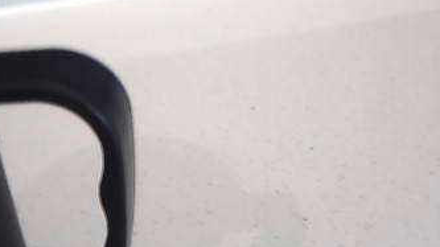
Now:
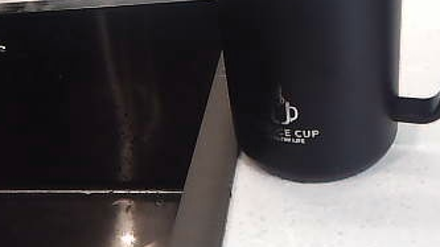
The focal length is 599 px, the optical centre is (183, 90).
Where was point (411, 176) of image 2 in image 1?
out of view
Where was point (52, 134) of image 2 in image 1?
out of view
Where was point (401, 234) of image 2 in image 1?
out of view
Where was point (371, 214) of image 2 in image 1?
out of view
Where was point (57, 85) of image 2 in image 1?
out of view
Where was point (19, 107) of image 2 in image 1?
out of view
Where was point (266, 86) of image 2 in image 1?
out of view
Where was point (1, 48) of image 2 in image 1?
out of view
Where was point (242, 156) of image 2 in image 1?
out of view
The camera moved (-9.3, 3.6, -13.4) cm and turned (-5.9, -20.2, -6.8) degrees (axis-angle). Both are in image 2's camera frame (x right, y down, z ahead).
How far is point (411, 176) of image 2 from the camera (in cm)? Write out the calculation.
Same point in image 1: out of view, so can't triangulate
Depth by eye ≈ 28.7 cm
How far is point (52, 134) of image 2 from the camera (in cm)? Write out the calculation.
Same point in image 1: out of view, so can't triangulate
Depth by eye ≈ 55.5 cm
